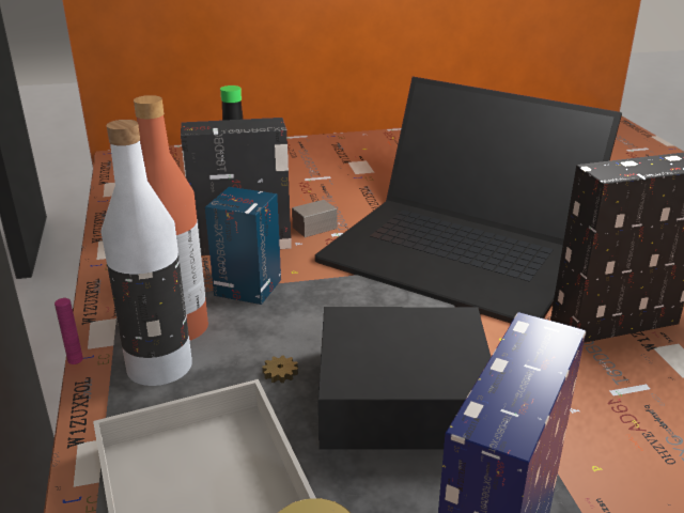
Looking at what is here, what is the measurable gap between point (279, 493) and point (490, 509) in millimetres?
278

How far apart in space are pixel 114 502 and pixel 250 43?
1.011 meters

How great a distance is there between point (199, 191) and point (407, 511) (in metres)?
0.575

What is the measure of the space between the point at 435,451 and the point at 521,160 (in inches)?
22.14

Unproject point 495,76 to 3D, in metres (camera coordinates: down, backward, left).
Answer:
(-0.403, -1.620, -0.343)

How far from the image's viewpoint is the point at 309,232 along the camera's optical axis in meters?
1.173

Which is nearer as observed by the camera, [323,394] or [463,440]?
[463,440]

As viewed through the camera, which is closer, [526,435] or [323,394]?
[526,435]

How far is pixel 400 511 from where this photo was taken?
0.688 metres

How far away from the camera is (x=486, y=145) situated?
1.175m

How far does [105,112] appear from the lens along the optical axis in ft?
4.809

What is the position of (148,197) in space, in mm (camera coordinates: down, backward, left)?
(-61, -765, 200)

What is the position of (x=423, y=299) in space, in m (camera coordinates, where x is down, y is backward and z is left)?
(0.060, -1.009, -0.114)

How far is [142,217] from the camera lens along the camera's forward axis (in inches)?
29.94

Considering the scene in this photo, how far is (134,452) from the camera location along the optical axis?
75.5 cm

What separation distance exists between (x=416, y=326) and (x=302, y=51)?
844mm

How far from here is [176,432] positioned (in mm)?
780

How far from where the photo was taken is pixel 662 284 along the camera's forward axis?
0.912m

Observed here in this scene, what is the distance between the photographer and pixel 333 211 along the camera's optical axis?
46.49 inches

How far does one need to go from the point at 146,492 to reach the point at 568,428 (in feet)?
1.452
